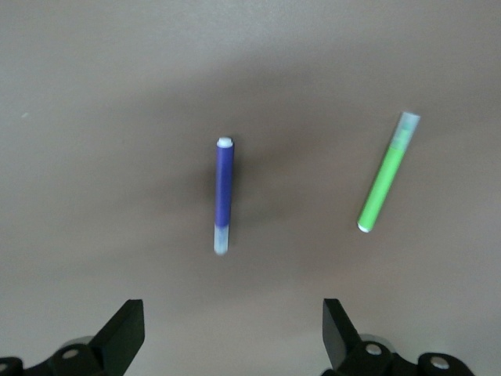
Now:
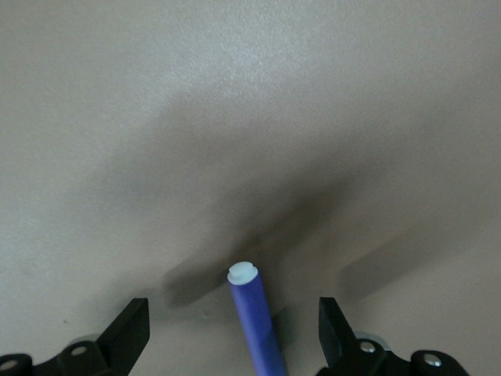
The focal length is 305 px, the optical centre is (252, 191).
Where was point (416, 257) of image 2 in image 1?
[308, 159]
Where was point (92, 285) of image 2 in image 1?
[145, 125]
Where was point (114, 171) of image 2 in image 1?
[175, 68]
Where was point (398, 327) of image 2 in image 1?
[290, 192]
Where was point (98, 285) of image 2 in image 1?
[147, 126]
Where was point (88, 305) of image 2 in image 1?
[139, 135]
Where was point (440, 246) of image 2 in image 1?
[321, 157]
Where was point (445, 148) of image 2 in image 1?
[337, 110]
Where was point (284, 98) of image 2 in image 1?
[270, 60]
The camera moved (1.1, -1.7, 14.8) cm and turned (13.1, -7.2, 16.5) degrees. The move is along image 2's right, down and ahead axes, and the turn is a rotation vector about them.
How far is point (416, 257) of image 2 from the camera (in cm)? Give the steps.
In image 1: (308, 159)
Lens distortion: small
With the camera's turn undone = (308, 159) rotated by (-13.1, 7.2, -16.5) degrees = (346, 208)
Shift in x = 346 - 416 = -70 px
Pixels from centre = 346 - 252 = 94 px
Depth = (focal length * move right - pixels from centre * move ahead) / shift = (305 * 1.1 - 94 * 14.8) / (-70) = (335.5 - 1391.2) / (-70) = -1055.7 / (-70) = 15.1 cm
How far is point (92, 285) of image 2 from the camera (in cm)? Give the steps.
In image 1: (145, 125)
Lens distortion: small
With the camera's turn undone = (145, 125) rotated by (-13.1, 7.2, -16.5) degrees = (183, 222)
Shift in x = 183 - 92 = 91 px
Pixels from centre = 183 - 252 = -69 px
Depth = (focal length * move right - pixels from centre * move ahead) / shift = (305 * 1.1 - (-69) * 14.8) / 91 = (335.5 - (-1021.2)) / 91 = 1356.7 / 91 = 14.9 cm
